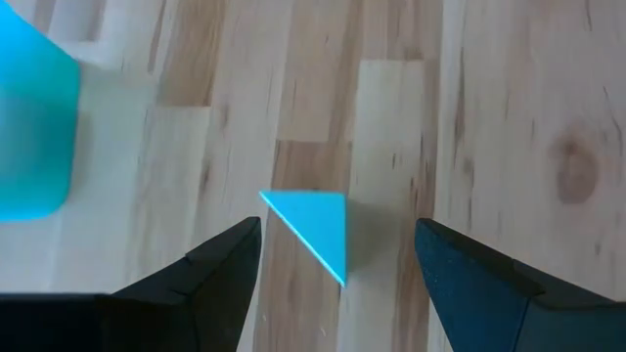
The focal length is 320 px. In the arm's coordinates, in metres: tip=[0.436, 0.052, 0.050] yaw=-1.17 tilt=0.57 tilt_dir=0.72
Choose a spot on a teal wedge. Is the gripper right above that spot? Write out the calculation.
Teal wedge: pixel (315, 232)
Spot straight below the gripper: (357, 236)
Gap right in the image ≈ -0.017 m
Gap up in the image ≈ 0.002 m
Image right, in the arm's axes = (cos(yaw), sin(yaw)) = (cos(-1.17), sin(-1.17)) = (0.390, -0.921)
Image up, in the arm's axes = (-sin(yaw), cos(yaw)) = (0.921, 0.390)
Move = gap right * image right + gap up * image up = -0.017 * (0.390, -0.921) + 0.002 * (0.921, 0.390) = (-0.005, 0.016) m
New position = tip + move = (0.436, 0.052) + (-0.005, 0.016) = (0.431, 0.068) m
Distance to move = sqrt((-0.005)^2 + 0.016^2) = 0.017 m
Lined up (within 0.02 m)? 0.017 < 0.02, so yes
